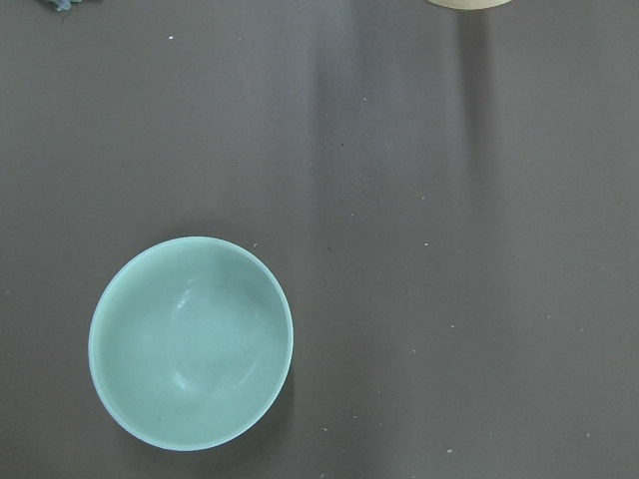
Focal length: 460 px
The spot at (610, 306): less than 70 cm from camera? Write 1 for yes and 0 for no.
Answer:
1
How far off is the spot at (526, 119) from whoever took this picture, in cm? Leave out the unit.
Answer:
37.0
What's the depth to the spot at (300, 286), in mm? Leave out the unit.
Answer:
358
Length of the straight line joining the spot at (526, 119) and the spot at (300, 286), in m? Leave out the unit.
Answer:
0.225
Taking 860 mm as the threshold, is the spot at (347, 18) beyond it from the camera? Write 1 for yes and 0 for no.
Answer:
0
